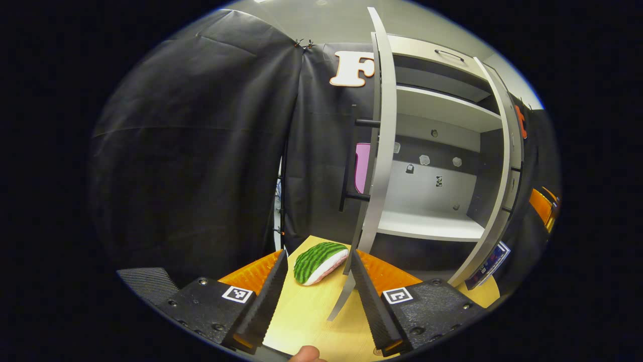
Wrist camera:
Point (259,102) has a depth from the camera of 0.512 meters.
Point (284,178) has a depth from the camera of 0.804 meters.
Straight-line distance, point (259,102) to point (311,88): 0.361 meters.
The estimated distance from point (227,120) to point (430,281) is 0.605 meters.
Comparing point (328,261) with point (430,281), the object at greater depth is point (328,261).
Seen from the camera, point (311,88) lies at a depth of 0.720 meters.
